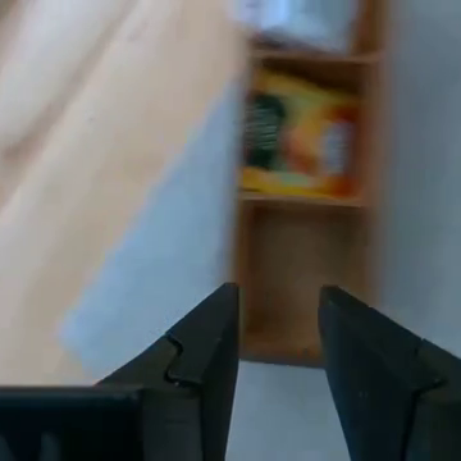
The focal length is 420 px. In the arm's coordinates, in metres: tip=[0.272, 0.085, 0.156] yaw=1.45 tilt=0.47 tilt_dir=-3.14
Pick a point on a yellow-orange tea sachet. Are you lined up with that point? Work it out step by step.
Yellow-orange tea sachet: at (300, 141)
Spot straight below the gripper: (281, 293)
Error right in the picture ≈ 0.010 m
Error up in the picture ≈ 0.083 m
Picture right, in the arm's axes = (cos(yaw), sin(yaw)) = (cos(1.45), sin(1.45)) = (0.121, 0.993)
Picture up, in the arm's axes = (-sin(yaw), cos(yaw)) = (-0.993, 0.121)
Move = error right * picture right + error up * picture up = 0.010 * (0.121, 0.993) + 0.083 * (-0.993, 0.121) = (-0.081, 0.020) m
Target = tip + move = (0.272, 0.085) + (-0.081, 0.020) = (0.191, 0.105) m
Distance to move = sqrt((-0.081)^2 + 0.020^2) = 0.083 m
Lined up (within 0.02 m)? 0.083 >= 0.02, so no
